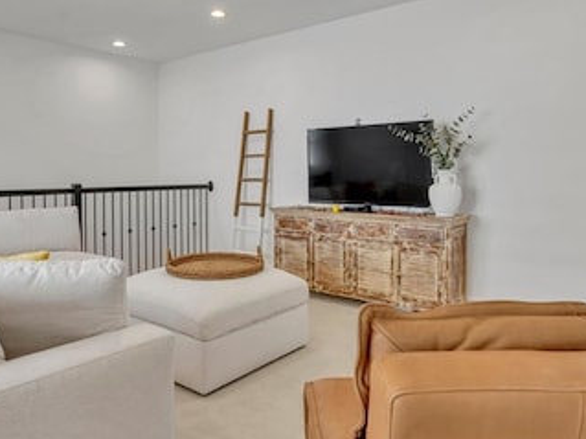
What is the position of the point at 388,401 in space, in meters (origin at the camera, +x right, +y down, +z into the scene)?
(0.14, 0.27, 0.76)

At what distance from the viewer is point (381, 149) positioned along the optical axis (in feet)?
13.7

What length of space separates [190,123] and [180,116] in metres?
0.21

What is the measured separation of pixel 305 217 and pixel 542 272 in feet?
6.28

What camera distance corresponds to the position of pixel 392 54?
4206mm

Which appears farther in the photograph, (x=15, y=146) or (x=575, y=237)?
(x=15, y=146)

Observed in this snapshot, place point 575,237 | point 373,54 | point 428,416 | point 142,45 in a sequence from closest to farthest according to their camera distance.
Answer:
point 428,416
point 575,237
point 373,54
point 142,45

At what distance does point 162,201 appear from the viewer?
5.82 meters

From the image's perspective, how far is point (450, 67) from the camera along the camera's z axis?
3.89m

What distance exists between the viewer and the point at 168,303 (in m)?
2.60

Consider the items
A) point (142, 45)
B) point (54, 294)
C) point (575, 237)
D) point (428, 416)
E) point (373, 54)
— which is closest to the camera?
point (428, 416)

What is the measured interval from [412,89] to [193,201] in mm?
2990

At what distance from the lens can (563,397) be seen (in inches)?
29.7

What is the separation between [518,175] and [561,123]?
465 millimetres

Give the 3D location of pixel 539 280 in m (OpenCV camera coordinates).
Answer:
(1.81, 0.42, 3.68)

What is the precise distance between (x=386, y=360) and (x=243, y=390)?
6.24ft

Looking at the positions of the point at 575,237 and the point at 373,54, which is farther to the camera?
the point at 373,54

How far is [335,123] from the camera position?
15.1 ft

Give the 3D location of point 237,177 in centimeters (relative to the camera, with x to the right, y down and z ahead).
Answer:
(-65, -51, 540)

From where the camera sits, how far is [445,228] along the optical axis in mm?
3587

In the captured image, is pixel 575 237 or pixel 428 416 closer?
pixel 428 416

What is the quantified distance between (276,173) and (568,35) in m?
2.92

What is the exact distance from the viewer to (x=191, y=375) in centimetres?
253
